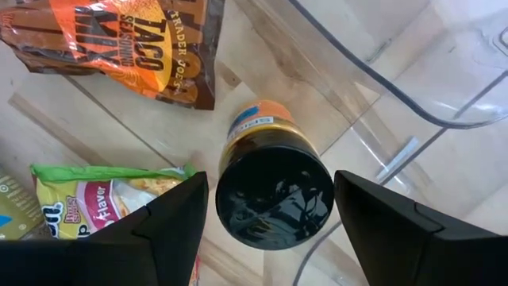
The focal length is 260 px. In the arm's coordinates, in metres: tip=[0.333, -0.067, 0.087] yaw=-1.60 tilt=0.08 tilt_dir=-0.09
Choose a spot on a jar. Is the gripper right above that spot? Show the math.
Jar: at (273, 183)
Going straight down, the gripper lands at: (277, 186)
Offset right in the picture ≈ -0.002 m
Offset up in the picture ≈ 0.007 m
Picture right, in the arm's axes = (cos(yaw), sin(yaw)) = (cos(-1.60), sin(-1.60)) = (-0.029, -1.000)
Picture up, in the arm's axes = (-sin(yaw), cos(yaw)) = (1.000, -0.029)
Move = offset right × picture right + offset up × picture up = -0.002 × (-0.029, -1.000) + 0.007 × (1.000, -0.029) = (0.007, 0.002) m
New position = tip + move = (0.333, -0.067) + (0.007, 0.002) = (0.340, -0.065) m
Distance to move = √(0.007² + 0.002²) = 0.007 m
Lined up (within 0.02 m)? 0.007 < 0.02, so yes
